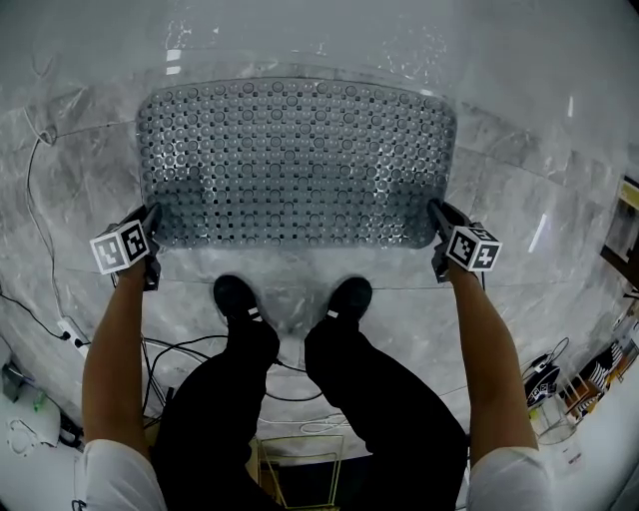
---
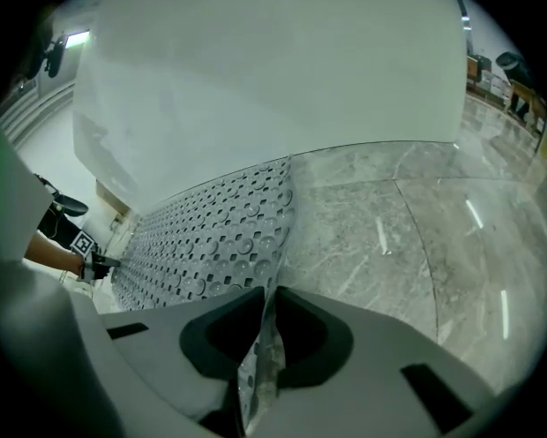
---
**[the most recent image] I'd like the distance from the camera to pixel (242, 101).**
0.192 metres

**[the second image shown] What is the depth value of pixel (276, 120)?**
0.216 metres

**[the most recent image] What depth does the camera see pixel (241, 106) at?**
0.200 metres

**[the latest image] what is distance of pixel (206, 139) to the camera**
0.257 metres

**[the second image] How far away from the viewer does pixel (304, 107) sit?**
0.189 metres

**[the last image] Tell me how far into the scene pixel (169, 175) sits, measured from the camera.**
0.353 metres

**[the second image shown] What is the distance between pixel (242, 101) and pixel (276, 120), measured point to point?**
0.074 metres

